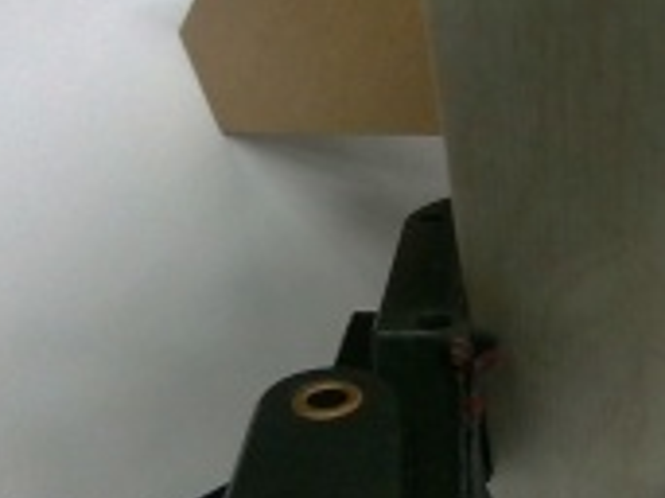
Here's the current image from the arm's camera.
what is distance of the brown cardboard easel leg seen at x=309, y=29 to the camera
23.0 centimeters
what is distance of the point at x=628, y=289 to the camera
7.0 centimeters
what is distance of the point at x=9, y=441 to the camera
20.3 centimeters
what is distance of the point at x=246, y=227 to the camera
24.8 centimeters
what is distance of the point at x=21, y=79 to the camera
26.6 centimeters
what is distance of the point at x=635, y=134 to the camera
6.1 centimeters
